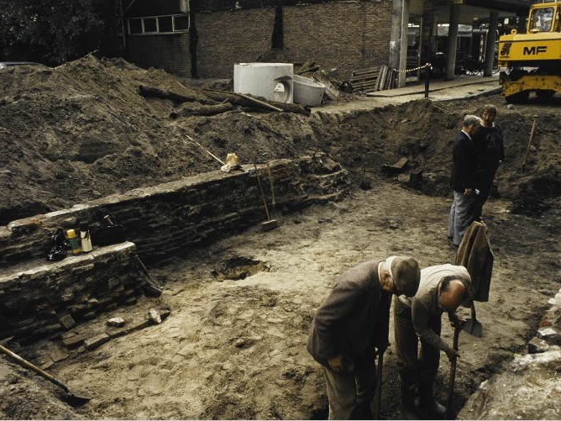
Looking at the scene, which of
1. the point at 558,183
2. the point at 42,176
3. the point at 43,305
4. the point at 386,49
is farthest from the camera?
the point at 386,49

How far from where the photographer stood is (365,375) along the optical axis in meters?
3.74

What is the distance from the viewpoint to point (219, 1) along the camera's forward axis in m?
20.9

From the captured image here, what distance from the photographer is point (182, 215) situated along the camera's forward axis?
23.9 feet

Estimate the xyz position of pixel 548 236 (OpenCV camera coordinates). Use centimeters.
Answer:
(451, 44, 766)

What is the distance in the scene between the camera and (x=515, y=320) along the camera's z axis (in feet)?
17.5

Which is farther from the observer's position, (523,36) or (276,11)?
(276,11)

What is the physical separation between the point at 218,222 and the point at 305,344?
11.0 ft

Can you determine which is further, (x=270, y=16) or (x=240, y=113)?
(x=270, y=16)

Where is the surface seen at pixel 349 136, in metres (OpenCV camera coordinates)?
(1.75, -1.87, 11.62)

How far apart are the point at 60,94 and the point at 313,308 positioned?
21.3 ft

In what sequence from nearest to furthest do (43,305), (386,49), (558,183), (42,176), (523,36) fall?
1. (43,305)
2. (42,176)
3. (558,183)
4. (523,36)
5. (386,49)

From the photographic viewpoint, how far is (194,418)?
4047 mm

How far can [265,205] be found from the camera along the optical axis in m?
8.20

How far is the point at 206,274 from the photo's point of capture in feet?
22.3

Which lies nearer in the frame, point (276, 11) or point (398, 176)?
point (398, 176)

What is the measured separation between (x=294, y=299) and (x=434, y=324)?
7.09 feet

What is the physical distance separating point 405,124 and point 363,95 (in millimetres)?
3731

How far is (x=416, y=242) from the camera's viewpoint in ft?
24.6

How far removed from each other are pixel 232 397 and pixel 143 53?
75.9ft

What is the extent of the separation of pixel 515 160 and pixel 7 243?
32.0ft

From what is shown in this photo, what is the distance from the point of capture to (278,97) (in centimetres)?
1292

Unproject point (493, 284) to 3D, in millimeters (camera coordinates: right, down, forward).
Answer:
(2872, 997, 6162)
